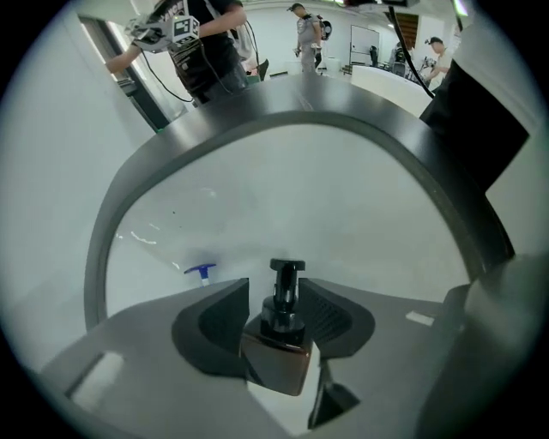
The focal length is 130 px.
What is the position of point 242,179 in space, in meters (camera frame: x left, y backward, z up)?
(0.033, -0.125, 0.038)

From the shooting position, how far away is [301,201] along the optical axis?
13.9 centimetres

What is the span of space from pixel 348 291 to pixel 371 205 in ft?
0.36

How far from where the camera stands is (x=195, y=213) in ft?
0.44

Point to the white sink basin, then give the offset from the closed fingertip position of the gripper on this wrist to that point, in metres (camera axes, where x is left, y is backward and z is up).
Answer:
[343,198], offset (-0.067, -0.021, 0.075)

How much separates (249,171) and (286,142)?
0.04m

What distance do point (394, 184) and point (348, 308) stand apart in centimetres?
14.4

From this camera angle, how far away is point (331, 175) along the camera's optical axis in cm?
12.0

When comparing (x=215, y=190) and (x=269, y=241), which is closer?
(x=215, y=190)

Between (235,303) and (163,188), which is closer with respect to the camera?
(235,303)

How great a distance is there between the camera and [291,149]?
4.27 inches

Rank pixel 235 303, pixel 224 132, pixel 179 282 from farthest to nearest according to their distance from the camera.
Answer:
1. pixel 179 282
2. pixel 224 132
3. pixel 235 303

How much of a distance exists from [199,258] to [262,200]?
11.9 cm

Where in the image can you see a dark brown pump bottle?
(279, 348)

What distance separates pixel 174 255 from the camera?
147 mm

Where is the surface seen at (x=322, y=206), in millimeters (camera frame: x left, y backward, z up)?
(-51, -137, 13)

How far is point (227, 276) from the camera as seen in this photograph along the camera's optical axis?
0.517 feet

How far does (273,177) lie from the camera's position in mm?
125

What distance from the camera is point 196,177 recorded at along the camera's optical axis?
112 millimetres
